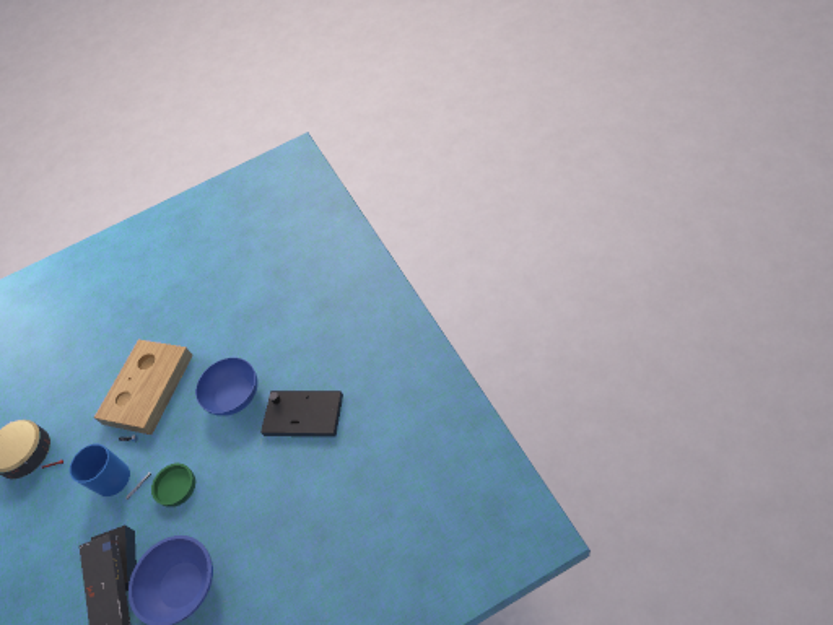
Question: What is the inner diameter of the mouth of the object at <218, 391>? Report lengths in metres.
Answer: 0.09

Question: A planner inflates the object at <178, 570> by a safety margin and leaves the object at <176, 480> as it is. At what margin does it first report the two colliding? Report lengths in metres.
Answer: 0.06

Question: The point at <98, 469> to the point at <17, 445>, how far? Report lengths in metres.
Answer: 0.14

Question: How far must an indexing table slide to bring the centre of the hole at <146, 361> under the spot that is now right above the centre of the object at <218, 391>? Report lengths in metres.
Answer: 0.16

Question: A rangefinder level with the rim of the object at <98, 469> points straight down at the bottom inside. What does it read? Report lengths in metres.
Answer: 0.05

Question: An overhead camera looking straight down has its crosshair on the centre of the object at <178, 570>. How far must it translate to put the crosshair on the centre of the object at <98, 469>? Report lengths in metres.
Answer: 0.21

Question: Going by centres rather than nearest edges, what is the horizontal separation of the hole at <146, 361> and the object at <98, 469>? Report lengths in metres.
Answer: 0.18

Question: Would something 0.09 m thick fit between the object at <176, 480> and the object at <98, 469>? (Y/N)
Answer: N

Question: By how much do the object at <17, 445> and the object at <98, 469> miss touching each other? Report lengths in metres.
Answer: 0.10

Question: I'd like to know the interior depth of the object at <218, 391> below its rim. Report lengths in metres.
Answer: 0.03

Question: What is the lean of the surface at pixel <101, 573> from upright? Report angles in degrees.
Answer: 77

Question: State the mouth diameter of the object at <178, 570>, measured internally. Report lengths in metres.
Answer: 0.10

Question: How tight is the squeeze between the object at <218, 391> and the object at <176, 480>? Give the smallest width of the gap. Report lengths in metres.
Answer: 0.08

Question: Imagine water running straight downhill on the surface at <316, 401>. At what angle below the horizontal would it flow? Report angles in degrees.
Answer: 0

